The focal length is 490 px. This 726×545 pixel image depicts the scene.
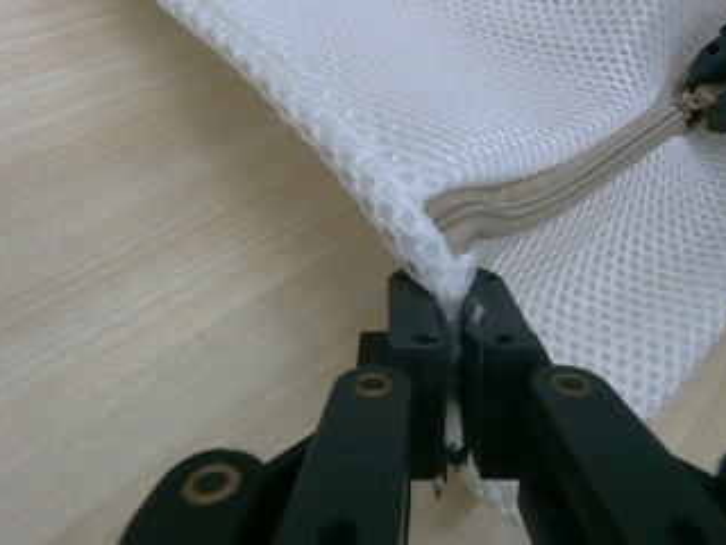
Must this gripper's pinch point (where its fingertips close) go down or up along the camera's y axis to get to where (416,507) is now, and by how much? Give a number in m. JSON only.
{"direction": "down", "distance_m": 0.047}

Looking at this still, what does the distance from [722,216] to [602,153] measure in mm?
48

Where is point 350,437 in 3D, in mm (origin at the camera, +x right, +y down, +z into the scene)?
(-1, 20, 60)

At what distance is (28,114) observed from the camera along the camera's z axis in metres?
0.132

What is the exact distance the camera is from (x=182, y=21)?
0.114 meters

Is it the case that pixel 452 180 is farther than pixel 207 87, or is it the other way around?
pixel 207 87

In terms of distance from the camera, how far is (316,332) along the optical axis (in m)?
0.129

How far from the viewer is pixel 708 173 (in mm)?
162

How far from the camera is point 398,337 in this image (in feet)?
0.258

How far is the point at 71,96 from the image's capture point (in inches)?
5.39

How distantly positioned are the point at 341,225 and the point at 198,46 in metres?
0.072

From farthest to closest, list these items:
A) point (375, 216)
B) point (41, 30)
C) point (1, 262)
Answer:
point (41, 30) > point (1, 262) > point (375, 216)

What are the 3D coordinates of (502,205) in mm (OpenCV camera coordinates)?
(35, -17, 121)

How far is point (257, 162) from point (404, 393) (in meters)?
0.098

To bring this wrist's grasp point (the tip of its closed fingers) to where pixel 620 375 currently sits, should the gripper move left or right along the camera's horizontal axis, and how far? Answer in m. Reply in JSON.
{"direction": "right", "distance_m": 0.043}

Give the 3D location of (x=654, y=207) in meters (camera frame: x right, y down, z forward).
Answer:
(0.094, -0.021, 0.152)

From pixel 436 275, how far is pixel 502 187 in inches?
1.66

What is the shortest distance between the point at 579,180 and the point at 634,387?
6.4cm

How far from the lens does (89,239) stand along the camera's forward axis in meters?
0.124

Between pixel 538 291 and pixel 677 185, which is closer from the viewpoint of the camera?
pixel 538 291

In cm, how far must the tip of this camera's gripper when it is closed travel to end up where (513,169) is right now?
4.0

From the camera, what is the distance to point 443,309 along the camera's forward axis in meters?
0.091

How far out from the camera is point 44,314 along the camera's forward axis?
11.5 centimetres

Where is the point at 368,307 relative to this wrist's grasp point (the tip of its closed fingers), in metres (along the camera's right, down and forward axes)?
(-0.017, 0.002, 0.023)

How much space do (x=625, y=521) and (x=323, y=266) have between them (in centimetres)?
10.2

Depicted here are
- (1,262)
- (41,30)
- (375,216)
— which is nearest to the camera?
(375,216)

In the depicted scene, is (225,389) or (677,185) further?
(677,185)
